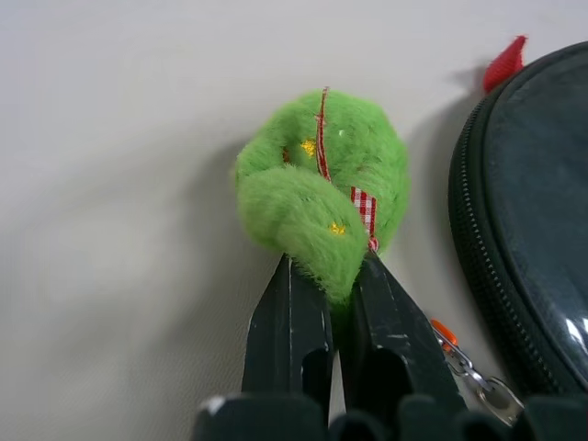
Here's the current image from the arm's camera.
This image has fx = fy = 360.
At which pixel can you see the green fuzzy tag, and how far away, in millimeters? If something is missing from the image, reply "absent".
(x=322, y=188), 83 millimetres

